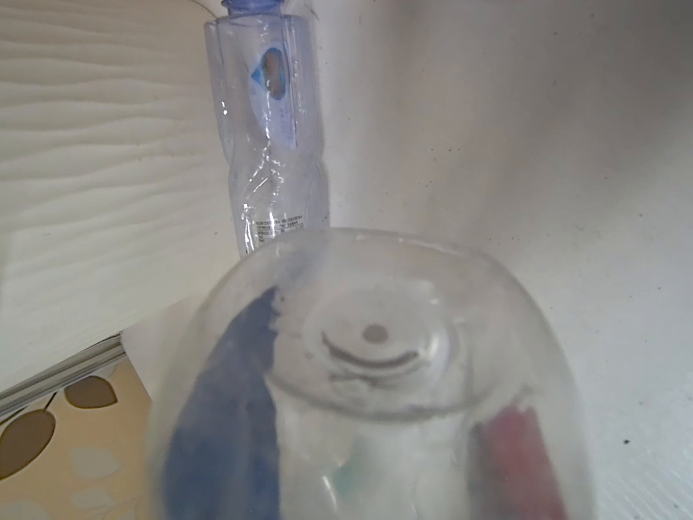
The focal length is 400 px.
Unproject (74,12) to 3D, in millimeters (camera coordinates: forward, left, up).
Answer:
(200, 144, 123)

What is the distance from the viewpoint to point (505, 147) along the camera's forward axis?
0.166 meters

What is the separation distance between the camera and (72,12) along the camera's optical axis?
0.199 metres

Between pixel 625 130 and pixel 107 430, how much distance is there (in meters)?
0.824

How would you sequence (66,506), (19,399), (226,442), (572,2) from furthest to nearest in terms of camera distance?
(19,399) > (66,506) > (572,2) > (226,442)

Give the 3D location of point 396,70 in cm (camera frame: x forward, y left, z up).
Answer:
(18.9, -2.5, 8.8)

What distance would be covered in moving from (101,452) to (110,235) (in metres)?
0.633

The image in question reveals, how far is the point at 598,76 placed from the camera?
13.5 cm

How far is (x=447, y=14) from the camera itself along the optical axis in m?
0.163

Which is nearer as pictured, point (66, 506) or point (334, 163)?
point (334, 163)

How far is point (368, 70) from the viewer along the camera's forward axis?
0.200 meters

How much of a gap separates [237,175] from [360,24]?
0.100 metres

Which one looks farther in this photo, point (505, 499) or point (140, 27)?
point (140, 27)

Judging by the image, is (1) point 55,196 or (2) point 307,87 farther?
(2) point 307,87

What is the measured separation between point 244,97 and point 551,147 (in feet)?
0.492

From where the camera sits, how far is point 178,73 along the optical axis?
0.224 meters

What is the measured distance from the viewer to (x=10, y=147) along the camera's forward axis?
171mm

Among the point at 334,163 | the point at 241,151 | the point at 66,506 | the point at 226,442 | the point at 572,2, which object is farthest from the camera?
the point at 66,506

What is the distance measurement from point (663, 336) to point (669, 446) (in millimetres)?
45

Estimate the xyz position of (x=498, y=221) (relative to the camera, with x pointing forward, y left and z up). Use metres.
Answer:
(0.179, -0.070, 0.017)

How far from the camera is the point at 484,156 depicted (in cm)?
17.3

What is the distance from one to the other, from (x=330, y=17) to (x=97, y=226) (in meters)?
0.161

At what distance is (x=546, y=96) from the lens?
148 mm
